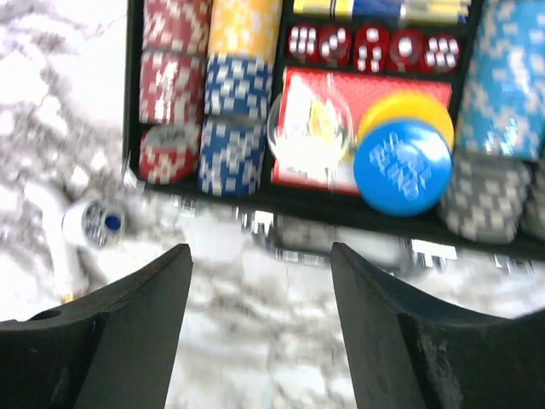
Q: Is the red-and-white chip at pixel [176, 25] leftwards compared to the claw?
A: yes
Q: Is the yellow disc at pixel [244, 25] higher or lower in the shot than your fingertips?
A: higher
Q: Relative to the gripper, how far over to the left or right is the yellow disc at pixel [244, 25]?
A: 9 mm left
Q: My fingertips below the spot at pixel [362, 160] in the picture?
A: yes
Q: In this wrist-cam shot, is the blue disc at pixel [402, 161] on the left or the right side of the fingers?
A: right
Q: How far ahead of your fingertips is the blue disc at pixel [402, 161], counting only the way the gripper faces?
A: around 50 mm
